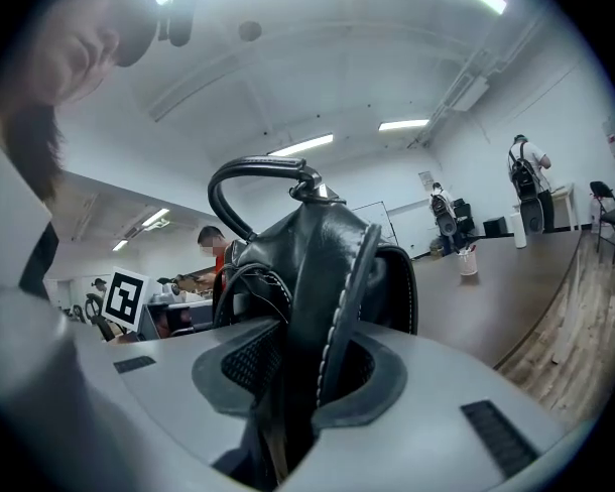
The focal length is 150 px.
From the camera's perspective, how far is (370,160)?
376.1 centimetres

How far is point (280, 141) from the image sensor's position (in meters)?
2.842

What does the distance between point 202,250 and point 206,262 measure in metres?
3.494

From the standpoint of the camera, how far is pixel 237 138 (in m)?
2.420

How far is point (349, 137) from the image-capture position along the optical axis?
314.4 centimetres

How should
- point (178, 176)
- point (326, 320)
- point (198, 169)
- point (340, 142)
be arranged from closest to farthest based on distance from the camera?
point (326, 320) < point (178, 176) < point (198, 169) < point (340, 142)

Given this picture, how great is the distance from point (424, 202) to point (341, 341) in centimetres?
496.1

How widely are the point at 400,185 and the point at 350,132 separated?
1.962m

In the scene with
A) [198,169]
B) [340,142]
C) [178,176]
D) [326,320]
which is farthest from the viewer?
[340,142]

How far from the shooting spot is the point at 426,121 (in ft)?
6.959

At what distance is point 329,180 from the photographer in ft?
12.791

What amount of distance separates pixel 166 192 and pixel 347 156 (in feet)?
13.657

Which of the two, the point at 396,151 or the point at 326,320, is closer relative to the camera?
the point at 326,320

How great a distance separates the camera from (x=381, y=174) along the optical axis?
3721 millimetres

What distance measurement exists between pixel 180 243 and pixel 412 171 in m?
7.368

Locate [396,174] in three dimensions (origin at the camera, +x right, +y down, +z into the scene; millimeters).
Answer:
(2503, -1960, 3663)

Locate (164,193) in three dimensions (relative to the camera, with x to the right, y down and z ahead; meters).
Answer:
(-1.948, -0.706, 1.539)

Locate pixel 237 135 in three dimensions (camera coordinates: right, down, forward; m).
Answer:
(-1.340, -2.112, 2.352)

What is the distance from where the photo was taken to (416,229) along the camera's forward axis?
143.39 inches

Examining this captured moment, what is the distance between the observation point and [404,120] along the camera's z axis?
83.59 inches

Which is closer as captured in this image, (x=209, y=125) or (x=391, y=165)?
(x=209, y=125)

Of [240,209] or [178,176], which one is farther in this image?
[240,209]

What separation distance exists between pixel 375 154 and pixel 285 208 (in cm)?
300.4
